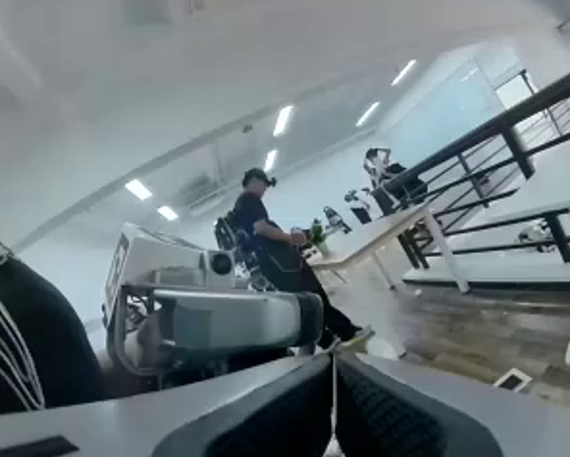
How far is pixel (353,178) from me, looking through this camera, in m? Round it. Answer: Depth: 8.0 m.
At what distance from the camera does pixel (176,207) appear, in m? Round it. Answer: 7.7 m, roughly.
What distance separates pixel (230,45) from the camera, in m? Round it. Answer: It's 3.0 m away.
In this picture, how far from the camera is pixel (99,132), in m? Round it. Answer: Somewhere near 2.8 m.
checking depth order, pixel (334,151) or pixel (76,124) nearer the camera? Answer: The nearer one is pixel (76,124).
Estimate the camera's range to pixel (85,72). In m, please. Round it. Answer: Approximately 2.7 m.
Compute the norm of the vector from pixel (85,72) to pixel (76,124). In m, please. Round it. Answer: That's roughly 0.6 m.
